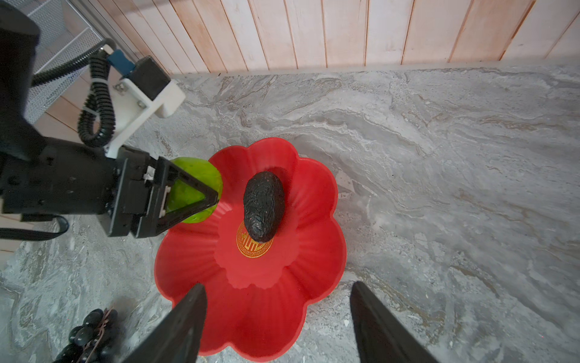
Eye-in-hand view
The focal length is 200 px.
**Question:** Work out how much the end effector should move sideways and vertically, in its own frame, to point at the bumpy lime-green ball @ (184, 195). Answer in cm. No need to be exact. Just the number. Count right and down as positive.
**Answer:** (-10, 3)

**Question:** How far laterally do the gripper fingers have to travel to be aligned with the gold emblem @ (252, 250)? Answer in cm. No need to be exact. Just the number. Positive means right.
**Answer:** -3

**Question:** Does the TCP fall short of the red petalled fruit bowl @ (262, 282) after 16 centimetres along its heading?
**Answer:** no

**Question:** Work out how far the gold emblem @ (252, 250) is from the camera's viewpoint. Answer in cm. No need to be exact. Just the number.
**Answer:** 29

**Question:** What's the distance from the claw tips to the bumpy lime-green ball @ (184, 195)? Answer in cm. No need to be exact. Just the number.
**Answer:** 16

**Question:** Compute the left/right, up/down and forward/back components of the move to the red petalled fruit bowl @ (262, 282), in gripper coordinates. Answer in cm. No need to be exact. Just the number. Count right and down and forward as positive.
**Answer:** (-2, 14, 12)

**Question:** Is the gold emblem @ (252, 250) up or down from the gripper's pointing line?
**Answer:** down

